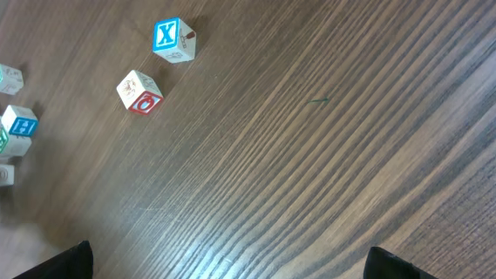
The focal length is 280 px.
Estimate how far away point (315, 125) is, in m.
0.23
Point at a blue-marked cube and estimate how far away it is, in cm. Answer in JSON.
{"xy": [173, 34], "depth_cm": 26.1}
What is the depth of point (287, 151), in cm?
23.3
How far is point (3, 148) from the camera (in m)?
0.39
